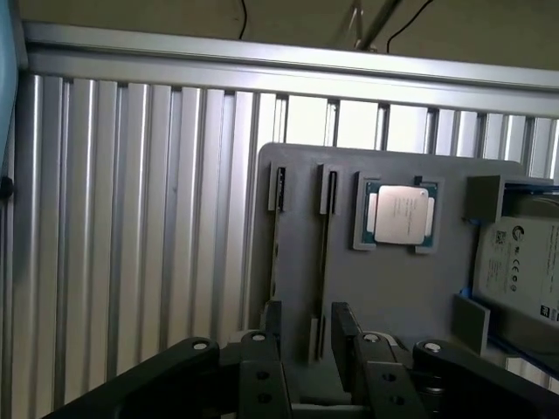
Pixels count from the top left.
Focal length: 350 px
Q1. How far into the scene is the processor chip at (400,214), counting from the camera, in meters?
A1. 0.251

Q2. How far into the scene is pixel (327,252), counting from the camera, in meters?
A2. 0.245

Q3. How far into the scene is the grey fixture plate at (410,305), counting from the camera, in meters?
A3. 0.270

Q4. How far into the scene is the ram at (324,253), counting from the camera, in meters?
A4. 0.253

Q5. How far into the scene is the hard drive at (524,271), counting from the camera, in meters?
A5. 0.216

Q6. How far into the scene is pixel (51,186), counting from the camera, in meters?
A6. 0.260

